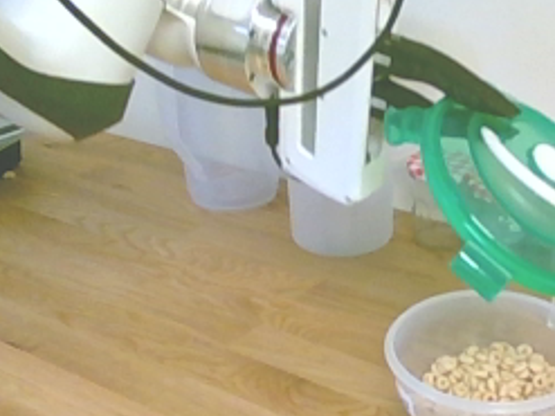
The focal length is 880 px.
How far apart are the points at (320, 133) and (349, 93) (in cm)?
4.5
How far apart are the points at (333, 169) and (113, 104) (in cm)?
15.5
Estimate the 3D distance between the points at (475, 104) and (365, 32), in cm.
8.5
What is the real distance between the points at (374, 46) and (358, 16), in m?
0.02
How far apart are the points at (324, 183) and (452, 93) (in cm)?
13.3
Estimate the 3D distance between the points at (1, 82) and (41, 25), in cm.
5.1
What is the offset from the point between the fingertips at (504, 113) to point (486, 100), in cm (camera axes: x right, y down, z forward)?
-1.2, -0.6, -1.1
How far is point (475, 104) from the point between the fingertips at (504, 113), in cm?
2.0
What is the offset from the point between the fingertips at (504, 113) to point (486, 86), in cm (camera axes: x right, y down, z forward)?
-1.1, -1.7, 0.2
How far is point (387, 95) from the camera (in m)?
0.58
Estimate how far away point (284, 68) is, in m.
0.60
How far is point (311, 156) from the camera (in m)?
0.64
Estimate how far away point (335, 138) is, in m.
0.61
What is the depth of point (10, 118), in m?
0.55
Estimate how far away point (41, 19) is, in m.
0.53
